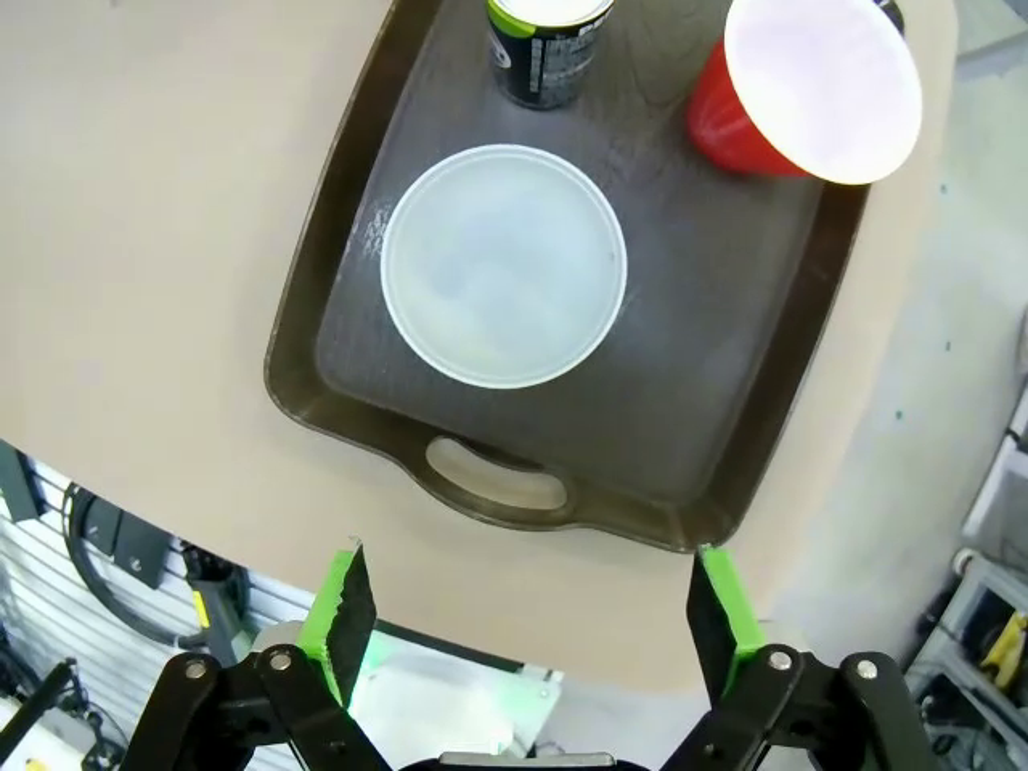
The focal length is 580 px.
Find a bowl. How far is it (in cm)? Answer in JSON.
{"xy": [503, 265], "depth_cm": 27.1}
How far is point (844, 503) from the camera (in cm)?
134.2
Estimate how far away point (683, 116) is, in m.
0.29
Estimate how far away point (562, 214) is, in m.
0.26
